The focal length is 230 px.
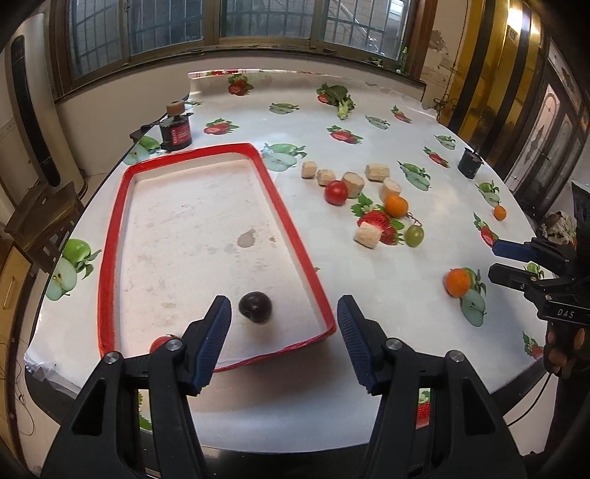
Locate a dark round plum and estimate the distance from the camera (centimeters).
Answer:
(254, 307), 18.3 centimeters

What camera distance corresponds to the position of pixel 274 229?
0.871 ft

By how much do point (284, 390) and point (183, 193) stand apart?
0.885 feet

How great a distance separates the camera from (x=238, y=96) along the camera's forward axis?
558mm

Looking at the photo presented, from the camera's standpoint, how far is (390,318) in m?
0.208

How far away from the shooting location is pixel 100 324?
0.471 ft

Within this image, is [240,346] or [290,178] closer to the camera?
[240,346]

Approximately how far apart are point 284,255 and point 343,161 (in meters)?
0.233

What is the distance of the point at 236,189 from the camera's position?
0.999 feet

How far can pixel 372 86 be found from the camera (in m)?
0.572

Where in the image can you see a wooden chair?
[44, 217]

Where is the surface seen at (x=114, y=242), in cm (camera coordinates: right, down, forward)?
(-19.6, 0.1, 21.0)

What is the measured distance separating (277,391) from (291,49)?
1488 mm

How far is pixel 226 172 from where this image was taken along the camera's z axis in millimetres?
326

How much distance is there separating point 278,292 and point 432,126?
82.8 centimetres

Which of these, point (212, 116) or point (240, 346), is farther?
point (212, 116)

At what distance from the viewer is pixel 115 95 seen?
1011mm

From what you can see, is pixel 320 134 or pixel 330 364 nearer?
pixel 330 364

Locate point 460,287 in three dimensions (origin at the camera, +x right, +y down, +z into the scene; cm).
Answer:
(21.2, 5.6, 20.8)

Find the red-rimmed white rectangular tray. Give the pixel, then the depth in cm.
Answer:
[122, 206], 24.7 cm

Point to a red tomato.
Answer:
(161, 341)
